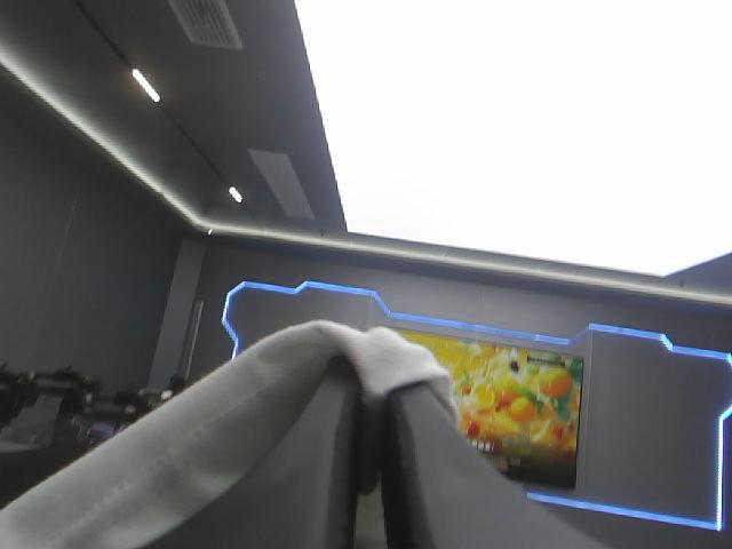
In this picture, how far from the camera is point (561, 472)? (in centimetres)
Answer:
454.2 cm
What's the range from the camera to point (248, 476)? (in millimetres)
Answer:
74 mm
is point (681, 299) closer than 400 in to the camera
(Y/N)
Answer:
Y
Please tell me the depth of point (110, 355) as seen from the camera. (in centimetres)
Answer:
470.1 cm
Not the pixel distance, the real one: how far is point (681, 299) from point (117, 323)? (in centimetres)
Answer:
476.1 cm
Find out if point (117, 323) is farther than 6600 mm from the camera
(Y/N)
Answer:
N
